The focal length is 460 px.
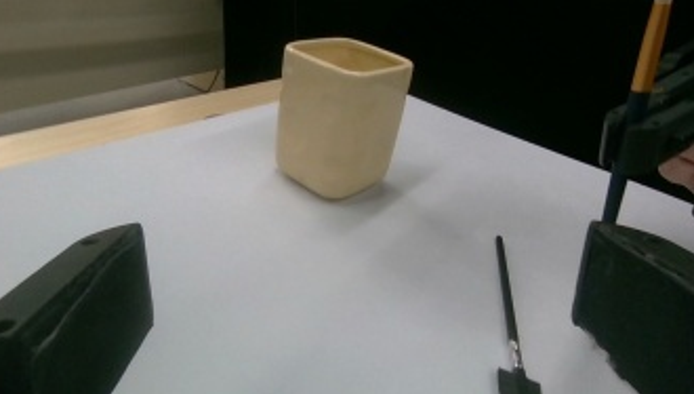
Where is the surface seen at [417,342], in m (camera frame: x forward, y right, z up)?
(0.268, 0.041, -0.085)

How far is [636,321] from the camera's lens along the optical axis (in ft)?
0.238

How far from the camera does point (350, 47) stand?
0.397 metres

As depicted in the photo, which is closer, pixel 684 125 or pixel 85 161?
pixel 684 125

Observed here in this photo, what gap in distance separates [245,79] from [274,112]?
93.1 centimetres

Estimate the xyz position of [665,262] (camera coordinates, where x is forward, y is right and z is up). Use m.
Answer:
(0.070, 0.047, -0.010)

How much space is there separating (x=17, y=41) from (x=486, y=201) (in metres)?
1.370

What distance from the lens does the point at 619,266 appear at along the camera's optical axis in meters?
0.077

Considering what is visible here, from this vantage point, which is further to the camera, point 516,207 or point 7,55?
point 7,55

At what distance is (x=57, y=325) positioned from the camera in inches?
2.29

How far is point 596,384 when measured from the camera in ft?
0.873

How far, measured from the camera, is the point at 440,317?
0.289 metres

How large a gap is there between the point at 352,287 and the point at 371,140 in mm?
123

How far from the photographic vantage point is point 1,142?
40.3 cm

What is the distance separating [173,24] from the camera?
154.6cm

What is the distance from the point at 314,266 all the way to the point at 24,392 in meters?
0.257

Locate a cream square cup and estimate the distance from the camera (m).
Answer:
(341, 116), 0.333 m

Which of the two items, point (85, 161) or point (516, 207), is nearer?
point (85, 161)
